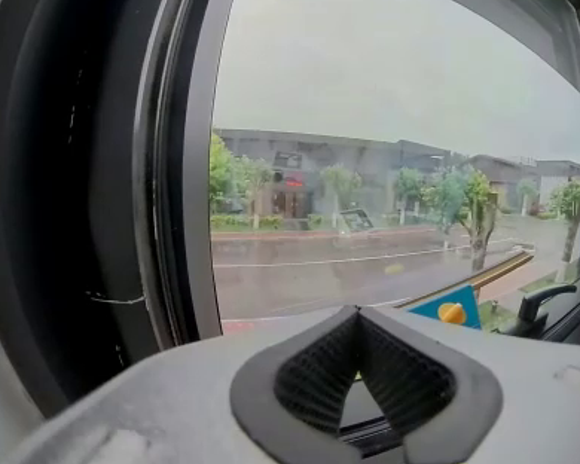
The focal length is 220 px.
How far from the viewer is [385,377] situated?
0.270 feet

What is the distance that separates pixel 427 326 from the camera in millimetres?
78

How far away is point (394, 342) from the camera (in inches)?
2.97

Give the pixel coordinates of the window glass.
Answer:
(379,92)

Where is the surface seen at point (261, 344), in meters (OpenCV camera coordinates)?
(-0.012, 0.042, 0.083)

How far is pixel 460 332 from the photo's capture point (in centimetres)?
6.7

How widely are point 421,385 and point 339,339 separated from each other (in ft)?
0.124

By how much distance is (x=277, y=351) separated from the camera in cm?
7.7

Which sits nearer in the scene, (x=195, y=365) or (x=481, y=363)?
(x=481, y=363)

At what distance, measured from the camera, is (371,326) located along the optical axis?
91 mm

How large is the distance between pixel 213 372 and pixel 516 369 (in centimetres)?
9.2

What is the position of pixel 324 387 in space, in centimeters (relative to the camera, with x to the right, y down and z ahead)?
(1.1, 6.4, 8.5)

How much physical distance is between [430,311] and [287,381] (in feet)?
0.562

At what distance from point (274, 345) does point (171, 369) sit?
0.116 ft

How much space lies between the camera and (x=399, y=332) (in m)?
0.078

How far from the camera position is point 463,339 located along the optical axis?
63 mm
